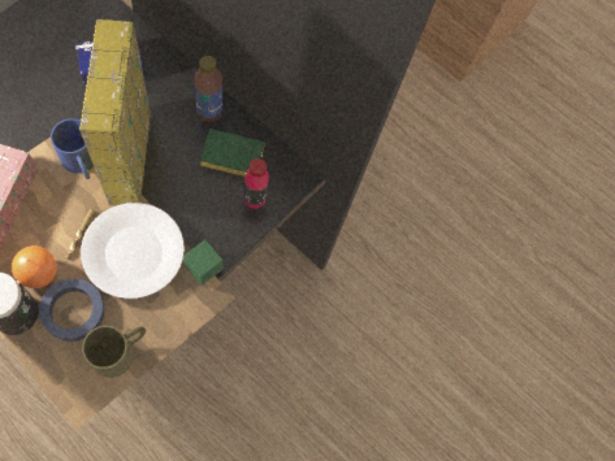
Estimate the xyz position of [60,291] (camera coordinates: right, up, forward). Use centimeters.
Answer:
(-44.2, -10.9, 121.1)

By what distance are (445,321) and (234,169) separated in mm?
1077

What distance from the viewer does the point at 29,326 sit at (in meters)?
1.186

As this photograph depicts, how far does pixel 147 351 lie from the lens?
1210 millimetres

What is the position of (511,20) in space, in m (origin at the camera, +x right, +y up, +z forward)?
(0.682, 0.708, 2.416)

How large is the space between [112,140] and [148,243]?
10.33 inches

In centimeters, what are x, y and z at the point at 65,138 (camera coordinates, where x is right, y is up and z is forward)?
(-46.7, 17.8, 131.9)

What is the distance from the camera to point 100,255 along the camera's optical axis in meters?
1.260

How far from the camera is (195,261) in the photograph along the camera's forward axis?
1229 millimetres

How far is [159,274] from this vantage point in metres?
1.256

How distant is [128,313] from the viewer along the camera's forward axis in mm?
1232

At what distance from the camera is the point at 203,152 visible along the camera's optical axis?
1.344 metres

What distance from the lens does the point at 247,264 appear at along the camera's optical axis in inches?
85.21

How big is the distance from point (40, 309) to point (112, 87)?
414 millimetres

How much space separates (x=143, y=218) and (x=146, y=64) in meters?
0.353

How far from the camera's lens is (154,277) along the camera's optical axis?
1254 mm
